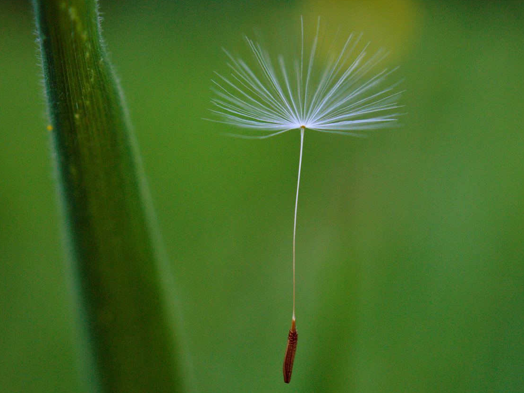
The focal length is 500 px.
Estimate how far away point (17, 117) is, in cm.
4.7
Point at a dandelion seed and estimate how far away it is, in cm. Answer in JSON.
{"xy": [308, 104], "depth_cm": 3.3}
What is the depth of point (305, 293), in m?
0.039
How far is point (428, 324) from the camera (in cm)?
3.7
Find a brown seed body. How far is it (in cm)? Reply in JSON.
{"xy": [290, 353], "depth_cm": 2.5}
